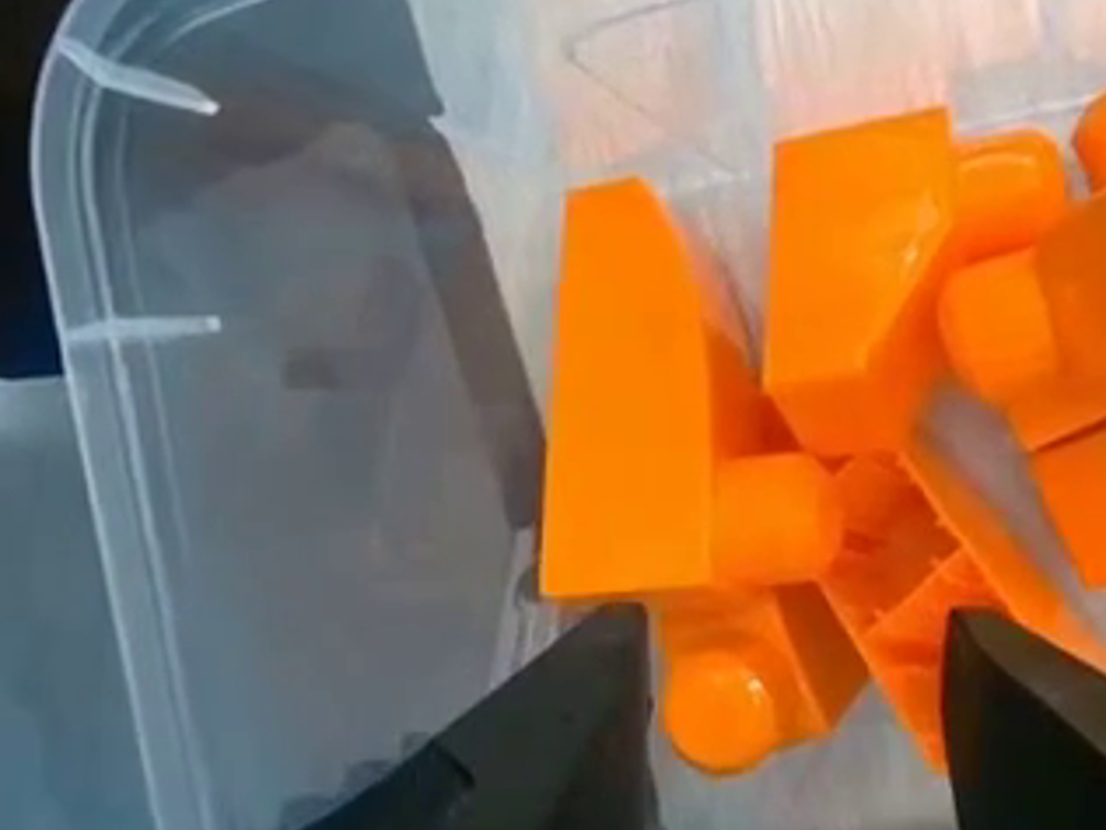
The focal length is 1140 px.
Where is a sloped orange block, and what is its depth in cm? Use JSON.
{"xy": [687, 506], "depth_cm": 21.3}
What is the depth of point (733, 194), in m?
0.277
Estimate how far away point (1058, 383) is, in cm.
20.5
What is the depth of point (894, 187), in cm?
21.4
